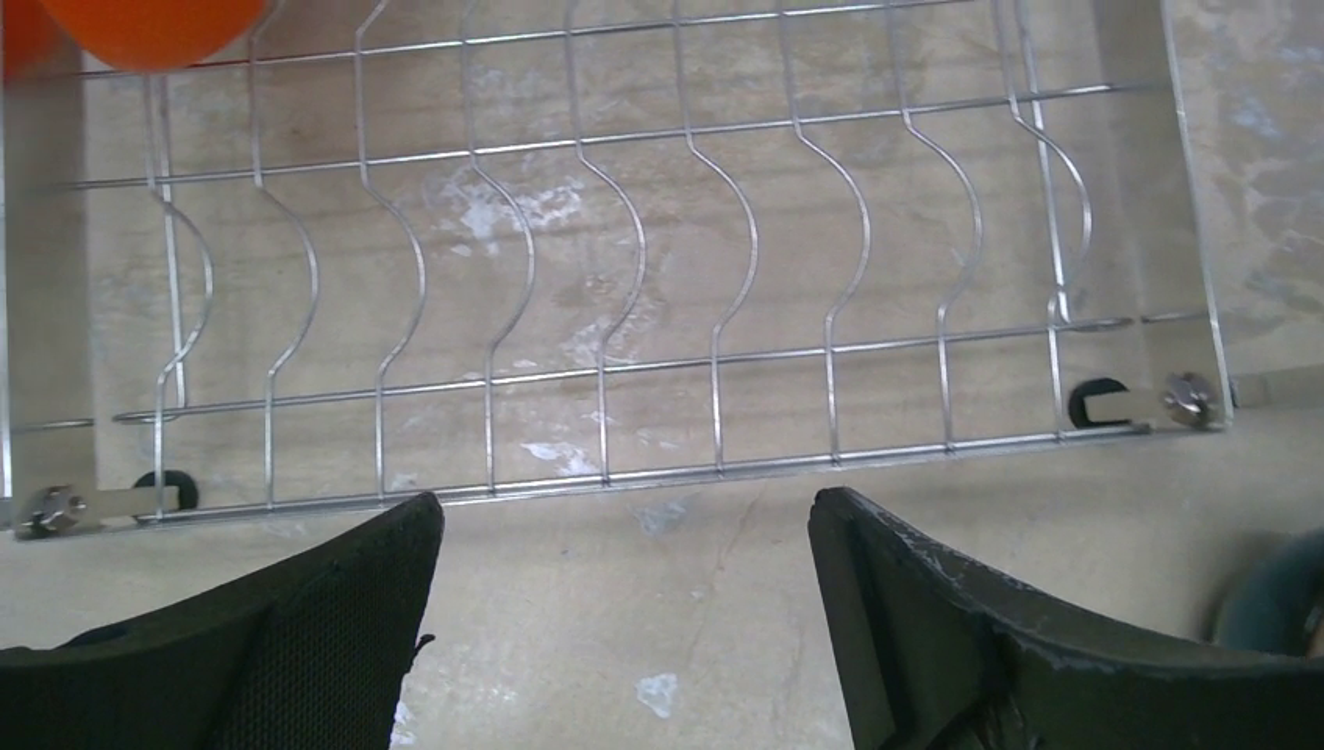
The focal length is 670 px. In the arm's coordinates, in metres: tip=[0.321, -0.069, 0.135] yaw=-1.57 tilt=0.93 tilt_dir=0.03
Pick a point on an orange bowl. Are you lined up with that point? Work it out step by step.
Orange bowl: at (149, 35)
Where the gripper would land if it went straight down: (658, 475)
Error right in the picture ≈ -0.152 m
Error up in the picture ≈ 0.133 m
Picture right, in the arm's axes = (cos(yaw), sin(yaw)) = (cos(-1.57), sin(-1.57)) = (0.001, -1.000)
Picture up, in the arm's axes = (-sin(yaw), cos(yaw)) = (1.000, 0.001)
Move = error right × picture right + error up × picture up = -0.152 × (0.001, -1.000) + 0.133 × (1.000, 0.001) = (0.133, 0.152) m
Target = tip + move = (0.321, -0.069) + (0.133, 0.152) = (0.454, 0.083) m
Length of the move = √(0.133² + 0.152²) = 0.202 m
Lined up (within 0.02 m)? 0.202 ≥ 0.02, so no
